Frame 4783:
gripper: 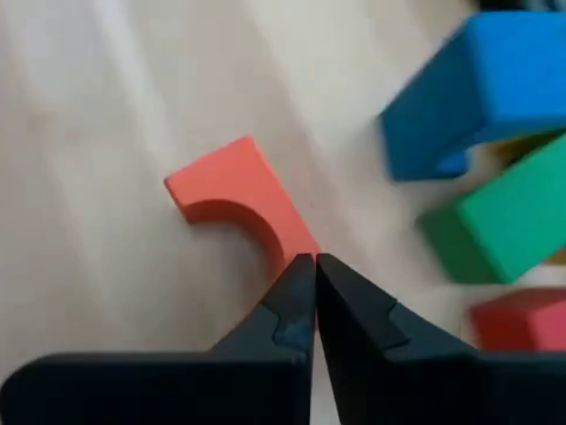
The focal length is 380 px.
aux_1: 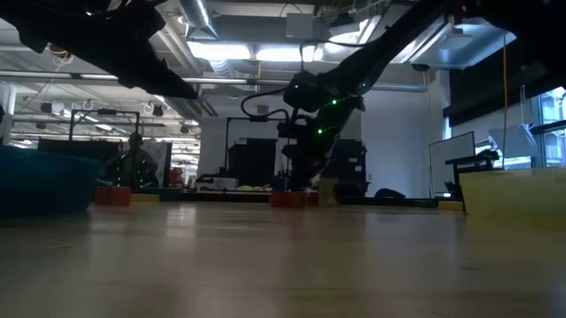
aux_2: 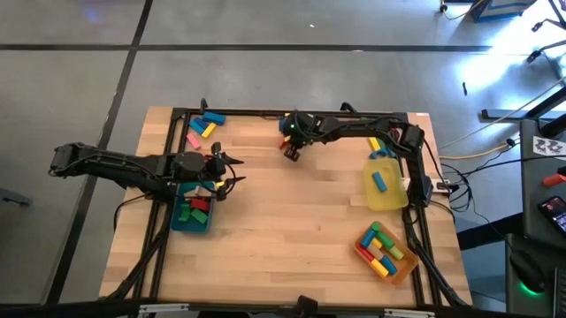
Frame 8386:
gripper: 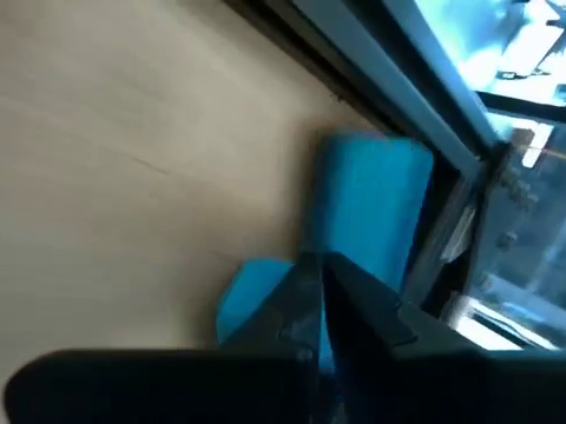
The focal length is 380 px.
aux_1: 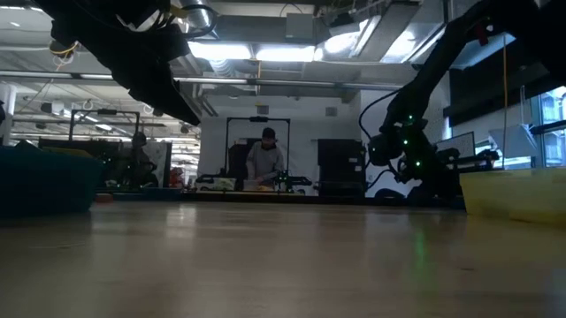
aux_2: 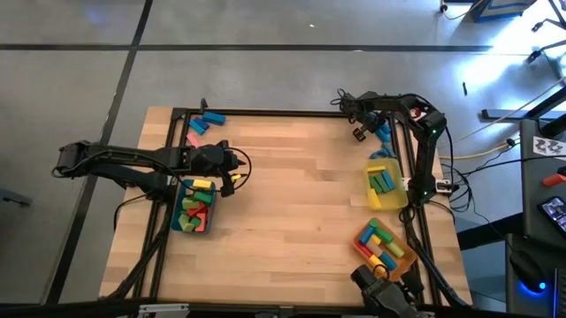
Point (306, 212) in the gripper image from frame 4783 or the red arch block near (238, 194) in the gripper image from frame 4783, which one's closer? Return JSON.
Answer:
{"answer": "red arch block near (238, 194) in the gripper image from frame 4783"}
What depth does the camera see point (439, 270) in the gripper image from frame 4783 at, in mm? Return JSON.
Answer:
{"answer_mm": 135}
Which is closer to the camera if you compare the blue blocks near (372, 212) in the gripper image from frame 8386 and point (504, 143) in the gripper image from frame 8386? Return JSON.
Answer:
{"answer": "blue blocks near (372, 212) in the gripper image from frame 8386"}
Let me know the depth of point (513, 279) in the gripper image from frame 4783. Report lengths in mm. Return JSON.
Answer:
{"answer_mm": 107}
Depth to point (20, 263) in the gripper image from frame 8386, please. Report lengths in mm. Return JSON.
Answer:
{"answer_mm": 67}
